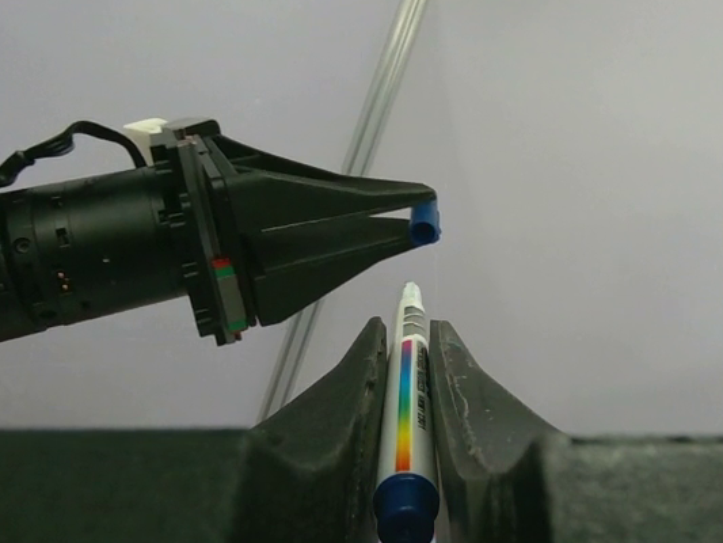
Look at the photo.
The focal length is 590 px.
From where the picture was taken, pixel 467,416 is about 83 mm away.
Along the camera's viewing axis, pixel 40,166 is 600 mm out.
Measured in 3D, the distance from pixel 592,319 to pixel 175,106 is 565 mm.
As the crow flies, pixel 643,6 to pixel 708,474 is 880 mm.
